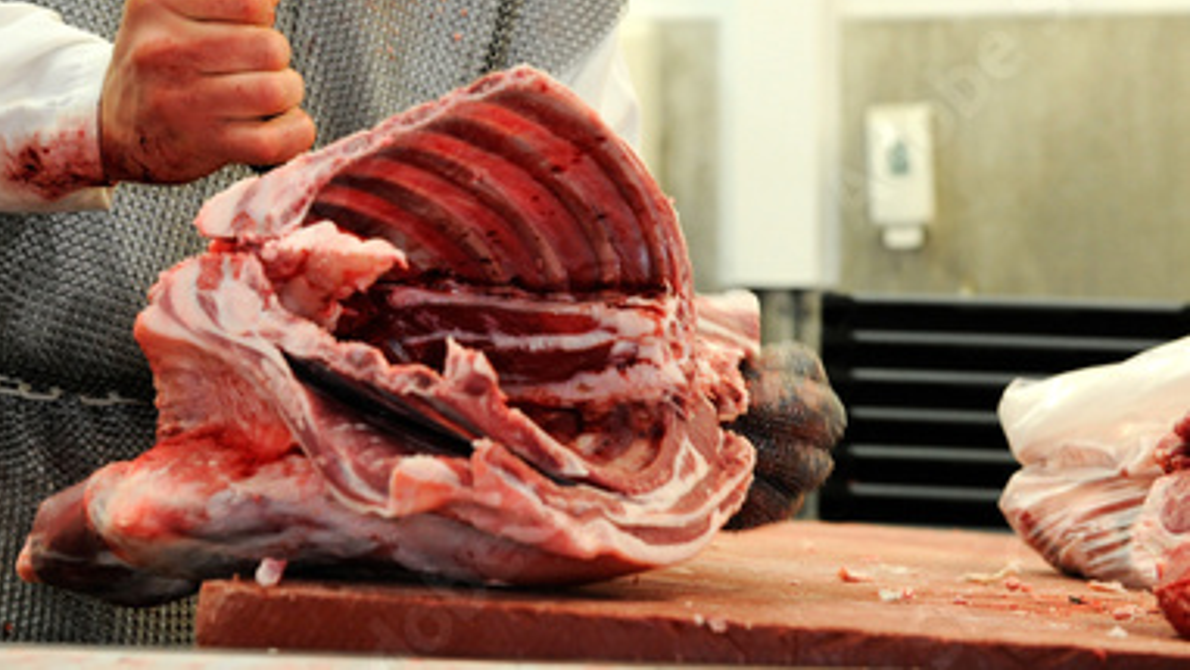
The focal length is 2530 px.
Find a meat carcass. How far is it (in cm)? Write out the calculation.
Position in the image: (456, 338)
Edges: (38, 512), (749, 300)
Apparent span = sqrt((749 - 38)**2 + (512 - 300)**2) = 742 px
Real span ~ 33.9 cm
Distance from the camera = focal length * real span / apparent span = 2530 * 33.9 / 742 = 115.6 cm
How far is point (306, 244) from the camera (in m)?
1.141
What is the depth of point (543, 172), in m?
1.170
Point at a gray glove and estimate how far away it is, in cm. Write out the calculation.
Position in the image: (786, 431)
Edges: (774, 521), (799, 344)
Apparent span = sqrt((799 - 774)**2 + (521 - 344)**2) = 179 px
Real span ~ 10.0 cm
Distance from the camera = focal length * real span / apparent span = 2530 * 10.0 / 179 = 141.3 cm
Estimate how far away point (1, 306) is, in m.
1.433
